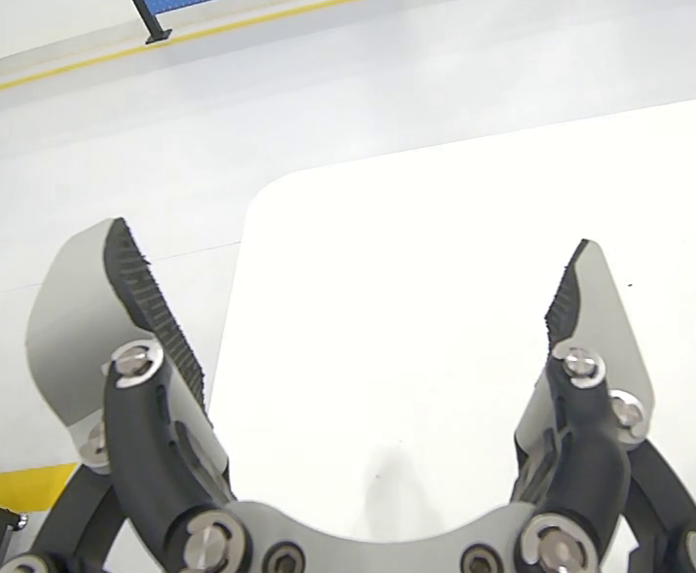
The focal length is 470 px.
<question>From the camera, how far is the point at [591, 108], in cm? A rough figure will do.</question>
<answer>Approx. 146 cm.</answer>
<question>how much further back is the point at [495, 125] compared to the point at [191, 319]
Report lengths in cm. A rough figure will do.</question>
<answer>Approx. 21 cm.</answer>
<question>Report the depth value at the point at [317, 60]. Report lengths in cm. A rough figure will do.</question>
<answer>Approx. 202 cm.</answer>
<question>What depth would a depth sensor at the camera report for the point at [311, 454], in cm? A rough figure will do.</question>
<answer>Approx. 28 cm.</answer>
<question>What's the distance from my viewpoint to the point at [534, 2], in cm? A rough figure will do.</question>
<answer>Approx. 198 cm.</answer>
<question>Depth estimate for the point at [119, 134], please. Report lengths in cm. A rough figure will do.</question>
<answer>Approx. 194 cm.</answer>
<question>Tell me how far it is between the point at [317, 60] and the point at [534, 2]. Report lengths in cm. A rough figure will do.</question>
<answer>Approx. 105 cm.</answer>
